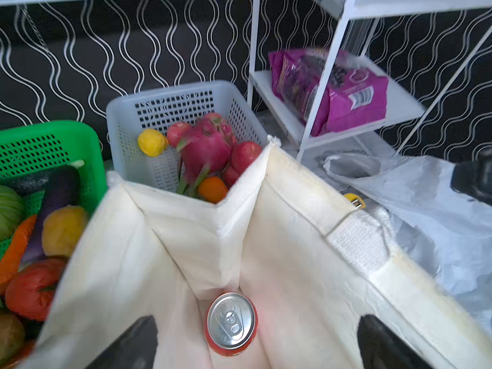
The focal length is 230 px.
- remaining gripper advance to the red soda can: 4.5 in
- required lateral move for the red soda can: left
